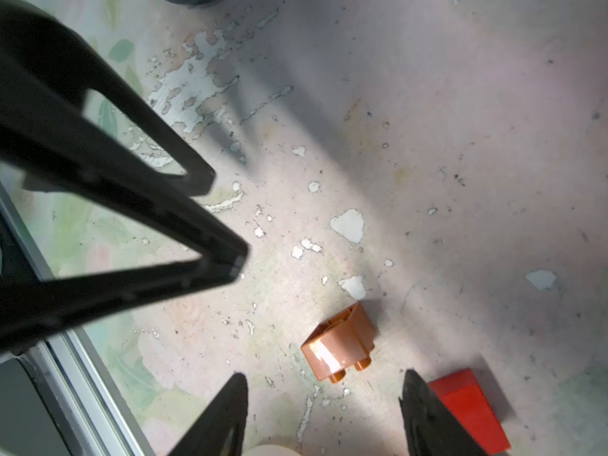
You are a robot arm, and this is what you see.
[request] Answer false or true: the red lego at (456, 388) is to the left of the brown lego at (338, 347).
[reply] false
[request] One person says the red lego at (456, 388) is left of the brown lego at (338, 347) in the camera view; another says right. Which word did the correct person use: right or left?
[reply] right
